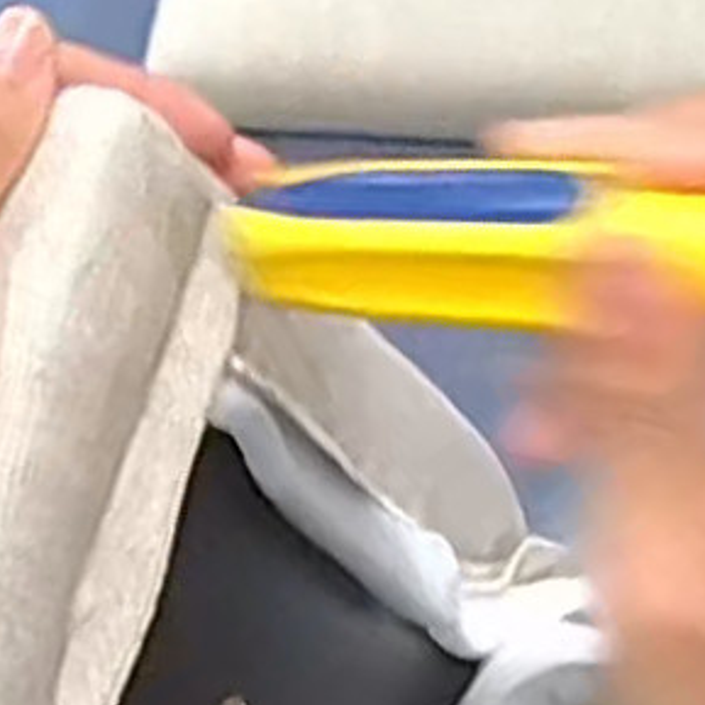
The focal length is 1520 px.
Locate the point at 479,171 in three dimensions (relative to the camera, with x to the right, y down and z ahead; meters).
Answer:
(0.023, -0.032, 0.271)

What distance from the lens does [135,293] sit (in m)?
0.310

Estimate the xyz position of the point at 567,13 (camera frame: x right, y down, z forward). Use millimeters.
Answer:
(117, -185, 813)

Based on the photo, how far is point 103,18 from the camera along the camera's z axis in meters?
0.972

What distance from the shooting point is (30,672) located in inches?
11.82

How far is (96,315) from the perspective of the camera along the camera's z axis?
0.987ft

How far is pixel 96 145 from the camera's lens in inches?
11.90

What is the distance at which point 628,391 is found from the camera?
0.247 metres

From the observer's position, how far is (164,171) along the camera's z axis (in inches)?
12.36

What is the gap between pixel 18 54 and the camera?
305mm

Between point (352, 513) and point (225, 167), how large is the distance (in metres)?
0.104

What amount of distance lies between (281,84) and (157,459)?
0.556 metres

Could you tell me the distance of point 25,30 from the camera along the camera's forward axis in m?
0.307

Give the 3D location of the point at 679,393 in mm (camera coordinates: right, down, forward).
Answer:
(53, 7, 245)
